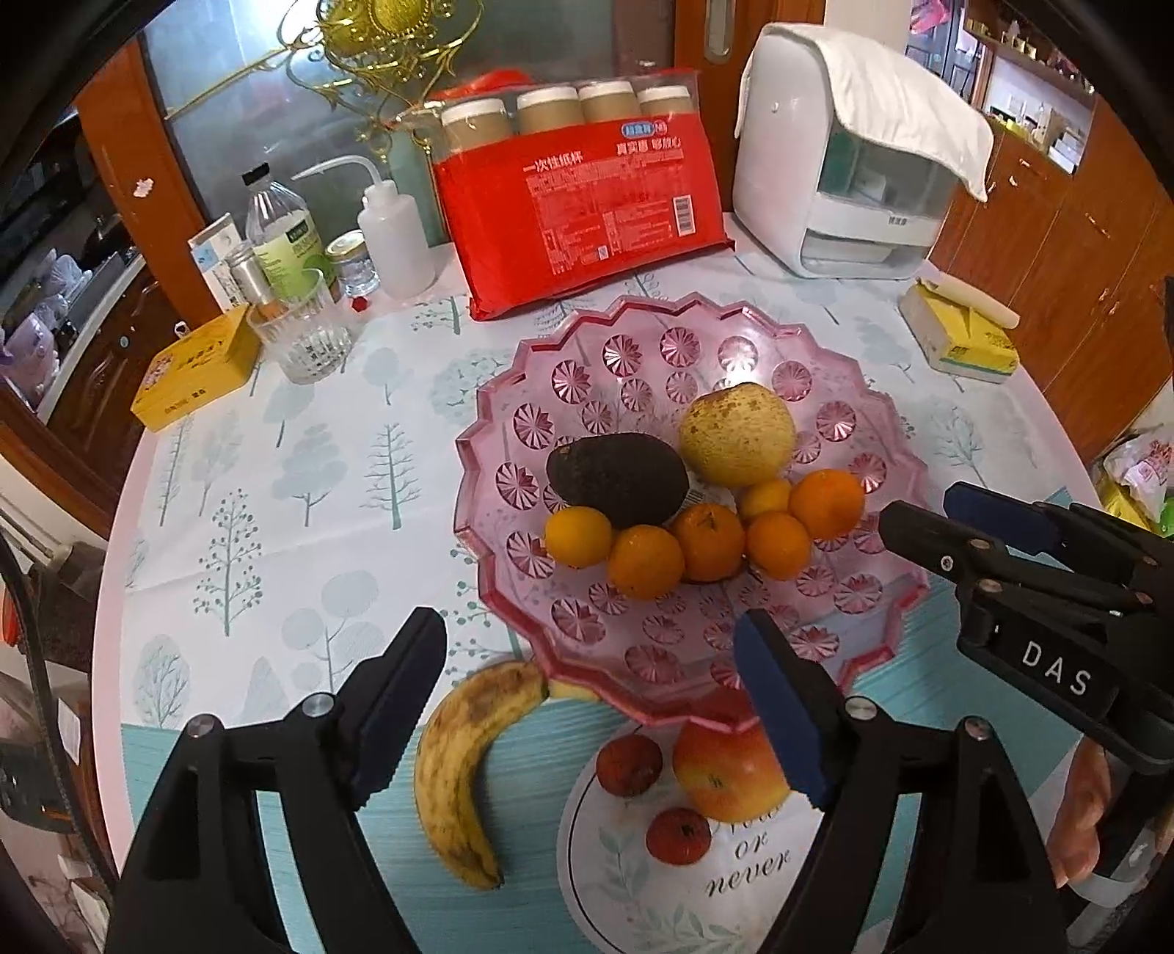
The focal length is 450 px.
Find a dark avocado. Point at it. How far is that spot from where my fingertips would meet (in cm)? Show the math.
Where the fingertips would meet: pixel (583, 614), depth ≈ 13.1 cm
Dark avocado: pixel (633, 478), depth ≈ 23.6 cm
Ahead = object depth - fingertip depth = 23.6 - 13.1 = 10.5 cm
Right of the fingertips ≈ 2.6 cm
Down from the fingertips ≈ -4.4 cm
Distance = √(ahead² + right² + down²) = √(10.5² + 2.6² + (-4.4)²) = 11.7 cm
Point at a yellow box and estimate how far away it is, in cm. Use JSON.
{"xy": [210, 362], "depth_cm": 33.5}
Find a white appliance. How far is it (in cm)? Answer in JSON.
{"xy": [837, 203], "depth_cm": 31.5}
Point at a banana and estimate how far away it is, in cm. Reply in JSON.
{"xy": [495, 697], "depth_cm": 21.0}
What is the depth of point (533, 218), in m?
0.320
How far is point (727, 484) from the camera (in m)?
0.261
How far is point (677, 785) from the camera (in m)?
0.208
